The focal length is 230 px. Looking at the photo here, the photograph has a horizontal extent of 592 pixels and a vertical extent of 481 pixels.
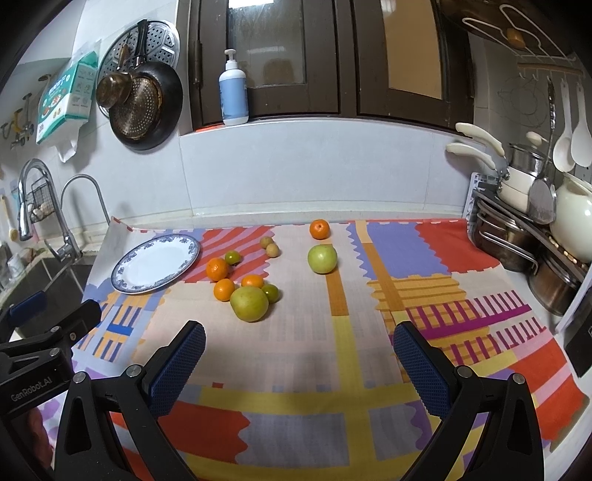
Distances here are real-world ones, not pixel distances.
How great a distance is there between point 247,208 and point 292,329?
33.2 cm

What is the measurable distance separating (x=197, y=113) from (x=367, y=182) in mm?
454

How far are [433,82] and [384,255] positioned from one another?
19.25 inches

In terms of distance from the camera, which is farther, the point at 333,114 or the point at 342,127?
the point at 333,114

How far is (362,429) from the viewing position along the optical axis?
17.1 cm

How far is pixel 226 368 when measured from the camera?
0.779ft

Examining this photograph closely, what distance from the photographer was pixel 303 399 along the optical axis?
0.675ft

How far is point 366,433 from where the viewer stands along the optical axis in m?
0.166

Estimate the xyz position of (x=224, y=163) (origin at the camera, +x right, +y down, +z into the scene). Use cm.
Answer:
(-16.8, -20.4, 46.3)

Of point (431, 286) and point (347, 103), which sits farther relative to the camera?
point (347, 103)

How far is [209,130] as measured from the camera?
421 mm

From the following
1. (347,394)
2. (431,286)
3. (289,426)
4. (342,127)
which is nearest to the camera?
(289,426)

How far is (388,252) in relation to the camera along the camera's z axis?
434 millimetres

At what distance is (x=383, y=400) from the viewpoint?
0.640 feet

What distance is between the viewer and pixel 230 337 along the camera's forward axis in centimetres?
27.7

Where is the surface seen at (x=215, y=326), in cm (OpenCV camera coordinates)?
(-11.8, 10.0, 29.3)

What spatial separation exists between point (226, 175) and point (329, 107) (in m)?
0.289
